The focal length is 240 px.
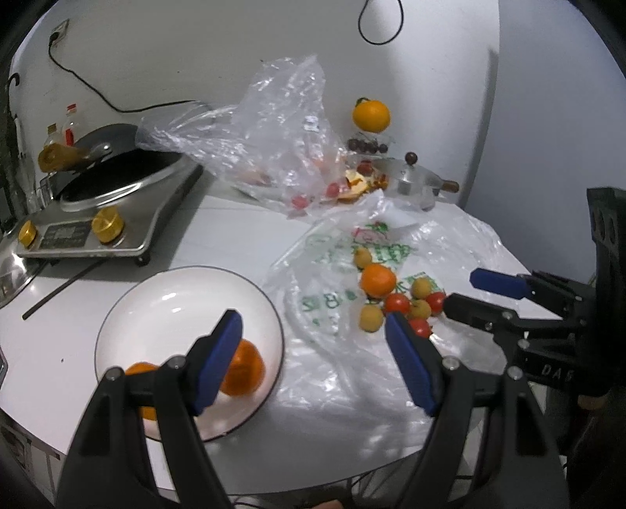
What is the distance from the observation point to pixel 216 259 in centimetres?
29.3

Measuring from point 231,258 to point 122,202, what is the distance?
7.00 inches

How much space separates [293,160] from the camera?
36.6 cm

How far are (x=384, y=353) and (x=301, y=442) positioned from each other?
0.368 ft

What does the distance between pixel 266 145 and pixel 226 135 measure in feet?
0.396

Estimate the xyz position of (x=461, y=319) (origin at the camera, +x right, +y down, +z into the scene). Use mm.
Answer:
(99, 44, 131)

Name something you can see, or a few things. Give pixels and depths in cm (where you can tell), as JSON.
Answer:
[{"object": "crumpled clear bag", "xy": [273, 137]}, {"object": "wok", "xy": [117, 175], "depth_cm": 27.4}, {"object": "white plate", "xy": [156, 297], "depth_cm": 20.7}]

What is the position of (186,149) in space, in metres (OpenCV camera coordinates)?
(-0.219, -0.182, 0.353)

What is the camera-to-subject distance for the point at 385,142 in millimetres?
566

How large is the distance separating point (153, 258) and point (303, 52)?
0.605 metres

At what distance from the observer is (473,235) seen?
1.006 feet

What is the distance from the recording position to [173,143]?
343 mm

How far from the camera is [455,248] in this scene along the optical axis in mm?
309

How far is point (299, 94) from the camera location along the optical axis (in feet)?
1.080

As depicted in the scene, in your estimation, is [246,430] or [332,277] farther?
[332,277]

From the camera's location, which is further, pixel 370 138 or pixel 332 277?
pixel 370 138

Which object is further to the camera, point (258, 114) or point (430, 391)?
point (258, 114)

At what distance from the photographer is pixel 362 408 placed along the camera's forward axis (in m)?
0.159
